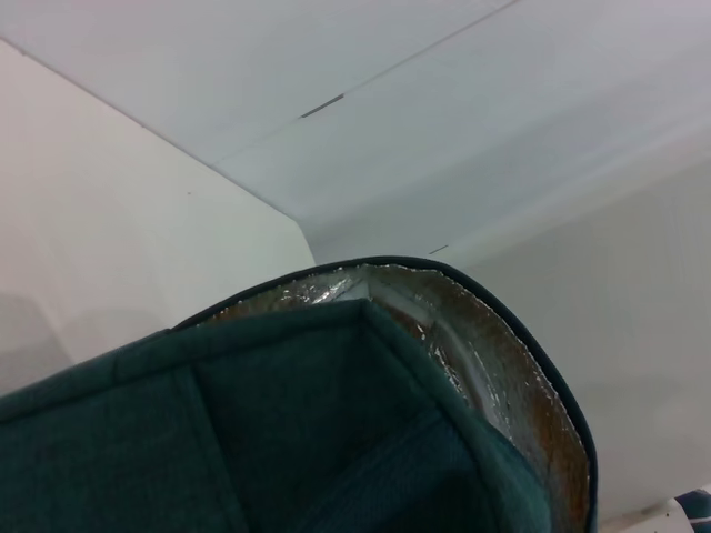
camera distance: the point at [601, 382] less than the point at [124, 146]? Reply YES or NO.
NO.
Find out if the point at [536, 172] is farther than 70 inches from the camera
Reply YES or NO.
NO.
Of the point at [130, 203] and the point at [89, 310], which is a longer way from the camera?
The point at [130, 203].
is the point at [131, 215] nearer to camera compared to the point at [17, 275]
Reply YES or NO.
NO.
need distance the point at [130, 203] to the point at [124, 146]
2.1 inches.
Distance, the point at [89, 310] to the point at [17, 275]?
1.9 inches.
